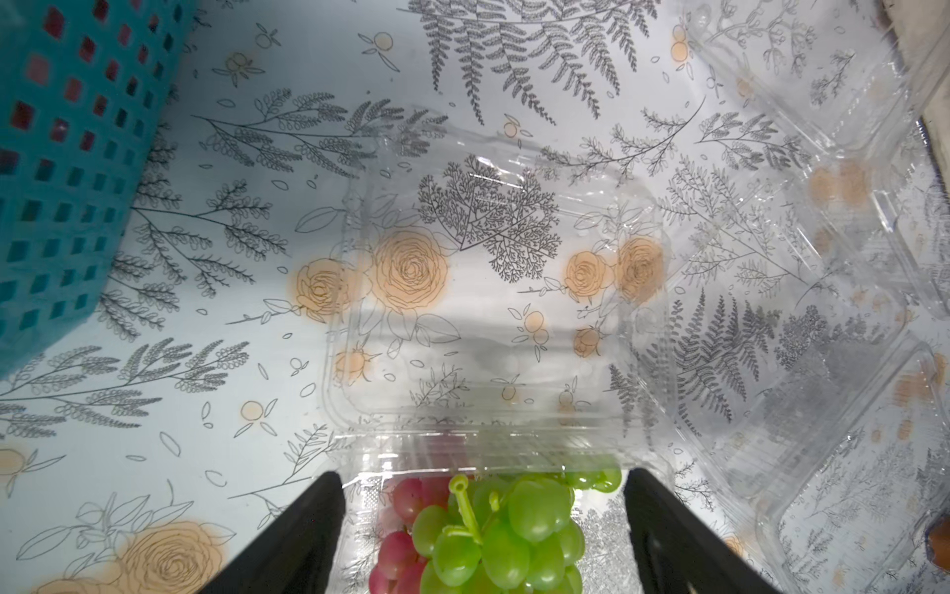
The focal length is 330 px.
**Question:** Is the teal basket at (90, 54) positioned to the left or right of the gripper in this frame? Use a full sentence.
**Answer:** To grasp the teal basket at (90, 54), the jaws have to slide left.

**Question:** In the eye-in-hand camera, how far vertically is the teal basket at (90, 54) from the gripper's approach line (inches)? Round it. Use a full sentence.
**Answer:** From the hand camera's perspective, the teal basket at (90, 54) is offset from the gripper centerline by 4in up.

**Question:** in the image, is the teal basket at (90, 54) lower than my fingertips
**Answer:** No.

